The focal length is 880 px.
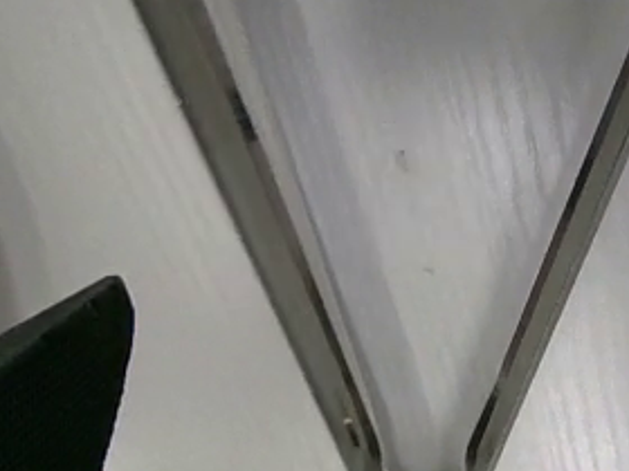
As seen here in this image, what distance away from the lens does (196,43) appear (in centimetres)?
18.0

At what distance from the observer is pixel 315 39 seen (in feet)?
0.57

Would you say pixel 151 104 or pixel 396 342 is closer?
pixel 151 104

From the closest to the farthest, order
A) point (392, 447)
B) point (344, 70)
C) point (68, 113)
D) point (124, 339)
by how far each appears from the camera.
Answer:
1. point (124, 339)
2. point (344, 70)
3. point (68, 113)
4. point (392, 447)

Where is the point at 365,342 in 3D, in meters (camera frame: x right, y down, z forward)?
(0.012, 0.025, 0.213)

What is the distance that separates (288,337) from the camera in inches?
8.58

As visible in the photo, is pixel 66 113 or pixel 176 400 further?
pixel 176 400

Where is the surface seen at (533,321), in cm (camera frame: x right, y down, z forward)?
(5.0, 2.0, 19.8)

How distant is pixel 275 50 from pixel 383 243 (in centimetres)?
4.9

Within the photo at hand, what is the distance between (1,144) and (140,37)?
0.05 m

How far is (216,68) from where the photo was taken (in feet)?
0.60

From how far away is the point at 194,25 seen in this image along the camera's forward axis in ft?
0.58

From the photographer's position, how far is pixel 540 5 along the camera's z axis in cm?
15.8

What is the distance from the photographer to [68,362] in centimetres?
12.3

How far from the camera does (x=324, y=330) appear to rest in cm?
21.4

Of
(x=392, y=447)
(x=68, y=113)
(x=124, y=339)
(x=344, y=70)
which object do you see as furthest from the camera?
(x=392, y=447)

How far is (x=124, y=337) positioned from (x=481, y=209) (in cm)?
7.9

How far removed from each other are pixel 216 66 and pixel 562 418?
11.8 centimetres

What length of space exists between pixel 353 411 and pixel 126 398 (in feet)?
0.20

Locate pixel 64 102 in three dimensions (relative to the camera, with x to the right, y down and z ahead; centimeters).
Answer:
(-5.4, -2.9, 19.5)

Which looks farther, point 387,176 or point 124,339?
point 387,176

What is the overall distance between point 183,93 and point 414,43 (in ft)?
0.17

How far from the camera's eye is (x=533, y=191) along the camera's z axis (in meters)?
0.18
